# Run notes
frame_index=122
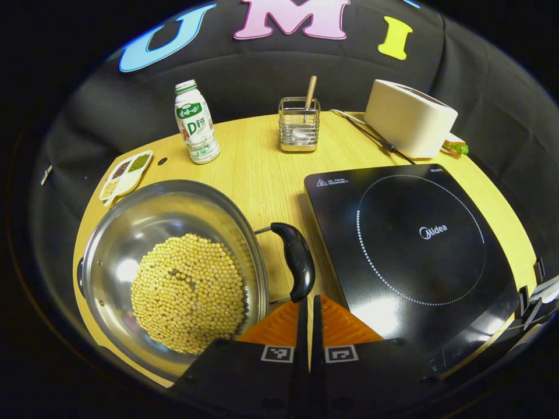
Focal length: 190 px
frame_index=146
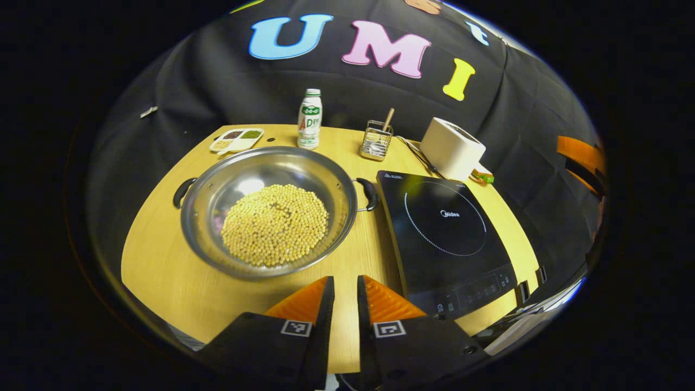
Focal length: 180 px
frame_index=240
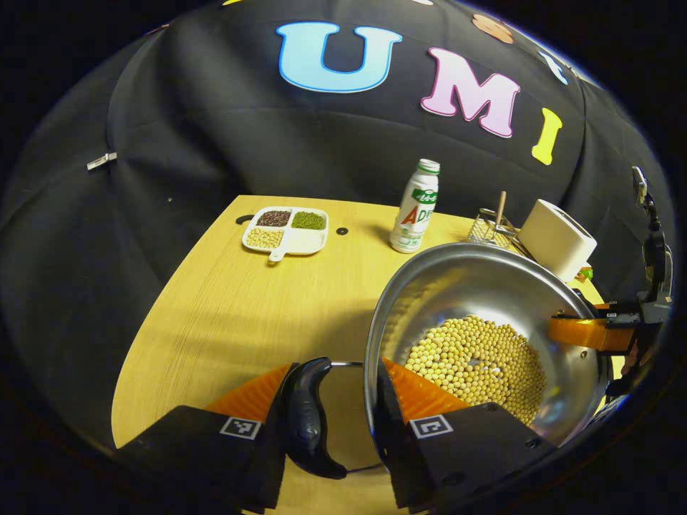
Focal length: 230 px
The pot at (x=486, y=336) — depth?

19.4 centimetres

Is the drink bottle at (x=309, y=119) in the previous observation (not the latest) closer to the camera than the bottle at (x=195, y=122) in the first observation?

no

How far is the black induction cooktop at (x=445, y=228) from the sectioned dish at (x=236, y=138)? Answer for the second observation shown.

61.7 centimetres

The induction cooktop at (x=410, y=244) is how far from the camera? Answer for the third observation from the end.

15.6 centimetres

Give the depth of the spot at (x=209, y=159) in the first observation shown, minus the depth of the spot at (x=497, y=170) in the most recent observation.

-26.0 centimetres

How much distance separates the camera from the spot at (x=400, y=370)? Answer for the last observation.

10.9 centimetres

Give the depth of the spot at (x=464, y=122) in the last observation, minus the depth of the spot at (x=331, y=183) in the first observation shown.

29.1 centimetres

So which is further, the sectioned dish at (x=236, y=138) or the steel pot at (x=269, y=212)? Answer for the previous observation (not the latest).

the sectioned dish

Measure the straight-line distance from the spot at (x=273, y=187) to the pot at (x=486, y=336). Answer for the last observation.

61.3 centimetres

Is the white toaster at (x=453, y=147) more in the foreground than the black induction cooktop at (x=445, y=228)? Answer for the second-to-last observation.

no

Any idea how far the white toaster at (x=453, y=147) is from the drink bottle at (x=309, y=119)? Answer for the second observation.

41.5 centimetres

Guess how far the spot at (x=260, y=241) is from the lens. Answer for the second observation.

23.5 centimetres

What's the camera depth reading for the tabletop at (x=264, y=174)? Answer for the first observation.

32.0 centimetres

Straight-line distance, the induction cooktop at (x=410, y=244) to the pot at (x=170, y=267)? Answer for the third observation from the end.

29.0 centimetres

